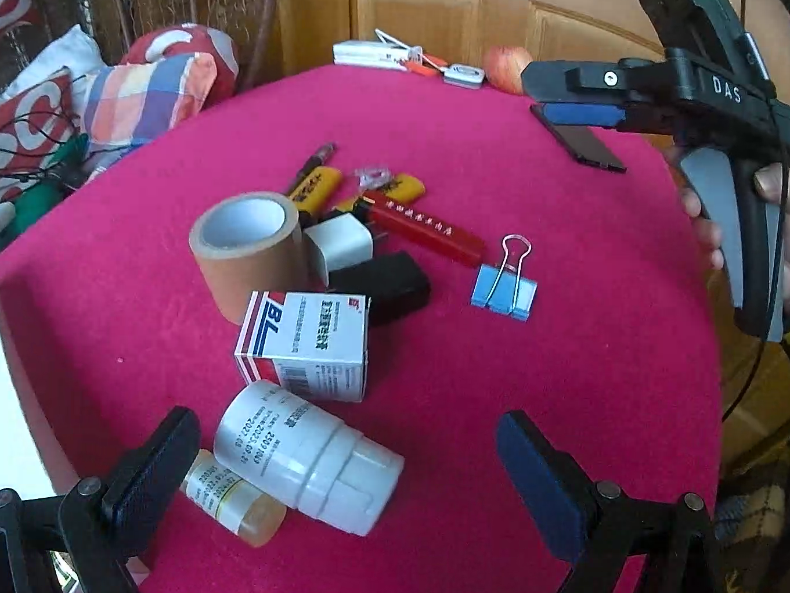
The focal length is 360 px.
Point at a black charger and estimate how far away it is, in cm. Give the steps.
Location: (390, 284)
Endpoints: (369, 260), (392, 321)
Apparent span = √((392 - 369)² + (321 - 260)²) = 65 px
True span ≈ 3.2 cm
Distance = focal length · true span / apparent span = 360 · 3.2 / 65 = 17.7 cm
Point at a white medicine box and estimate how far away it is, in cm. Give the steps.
Location: (309, 351)
Endpoints: (236, 343), (368, 349)
Apparent span = √((368 - 236)² + (349 - 343)²) = 132 px
True span ≈ 4.9 cm
Distance = focal length · true span / apparent span = 360 · 4.9 / 132 = 13.4 cm
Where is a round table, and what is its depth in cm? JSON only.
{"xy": [555, 412], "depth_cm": 13.9}
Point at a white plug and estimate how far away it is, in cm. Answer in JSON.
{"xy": [341, 241], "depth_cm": 17.6}
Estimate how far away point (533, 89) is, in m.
0.110
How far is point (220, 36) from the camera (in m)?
0.378
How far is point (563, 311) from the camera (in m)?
0.176
